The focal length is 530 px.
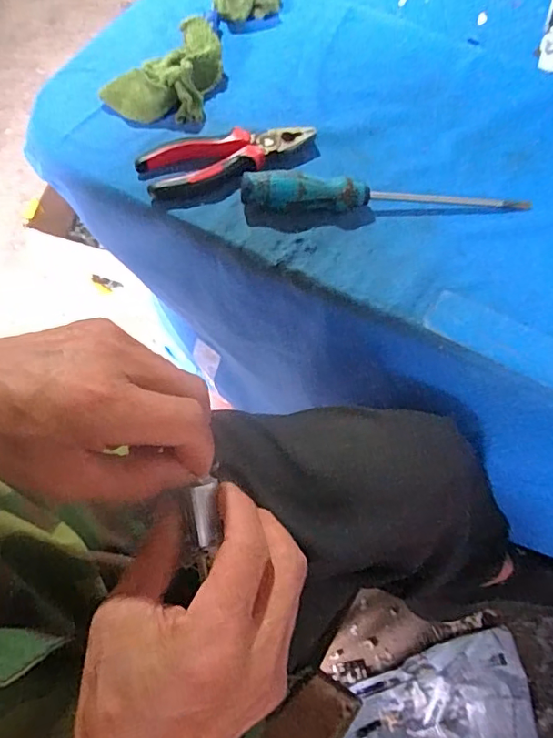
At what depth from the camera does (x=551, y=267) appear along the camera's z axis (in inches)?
17.87

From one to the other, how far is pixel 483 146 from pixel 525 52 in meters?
0.15

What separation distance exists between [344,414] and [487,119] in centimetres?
33.4

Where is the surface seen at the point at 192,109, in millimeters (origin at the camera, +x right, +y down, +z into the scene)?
(-81, -244, 492)

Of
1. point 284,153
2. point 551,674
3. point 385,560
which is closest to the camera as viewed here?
point 385,560

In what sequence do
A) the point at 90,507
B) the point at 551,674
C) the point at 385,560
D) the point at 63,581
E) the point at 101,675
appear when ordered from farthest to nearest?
1. the point at 551,674
2. the point at 385,560
3. the point at 90,507
4. the point at 63,581
5. the point at 101,675

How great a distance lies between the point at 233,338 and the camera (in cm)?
54.7

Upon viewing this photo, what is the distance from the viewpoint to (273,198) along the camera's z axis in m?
0.44

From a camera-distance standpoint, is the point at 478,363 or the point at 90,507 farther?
the point at 478,363

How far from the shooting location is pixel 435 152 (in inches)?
19.85

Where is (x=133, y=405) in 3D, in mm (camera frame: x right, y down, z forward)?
(-61, 15, 218)

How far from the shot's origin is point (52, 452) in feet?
0.73

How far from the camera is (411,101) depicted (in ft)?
1.75

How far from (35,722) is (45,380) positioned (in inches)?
7.22

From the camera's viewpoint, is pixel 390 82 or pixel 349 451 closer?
pixel 349 451

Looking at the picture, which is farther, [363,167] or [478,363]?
[363,167]

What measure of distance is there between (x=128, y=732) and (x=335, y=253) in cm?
35.6

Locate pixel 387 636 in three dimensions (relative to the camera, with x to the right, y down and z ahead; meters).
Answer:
(0.184, 0.452, 0.900)

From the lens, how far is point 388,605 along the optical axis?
0.92 metres

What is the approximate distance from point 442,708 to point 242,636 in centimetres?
80.0

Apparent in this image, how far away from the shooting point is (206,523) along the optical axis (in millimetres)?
268

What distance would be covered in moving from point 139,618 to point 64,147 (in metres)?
0.42

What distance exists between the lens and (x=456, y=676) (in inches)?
33.82
